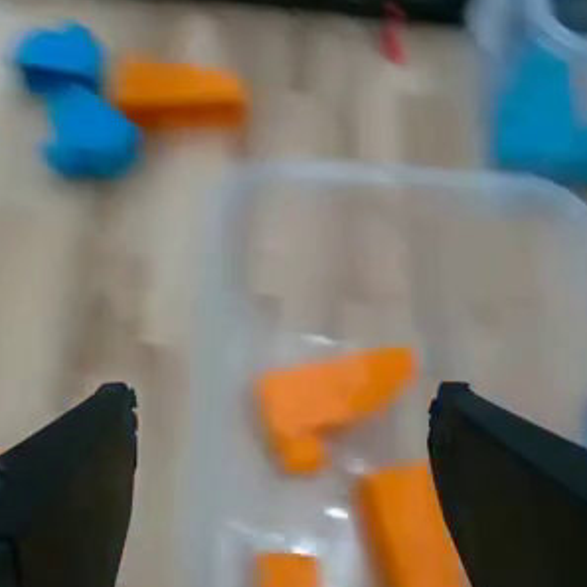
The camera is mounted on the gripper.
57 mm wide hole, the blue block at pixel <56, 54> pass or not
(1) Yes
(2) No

1

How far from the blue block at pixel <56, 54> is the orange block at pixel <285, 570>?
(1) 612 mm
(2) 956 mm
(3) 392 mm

3

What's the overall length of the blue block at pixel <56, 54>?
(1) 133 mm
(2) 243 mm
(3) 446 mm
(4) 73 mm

4

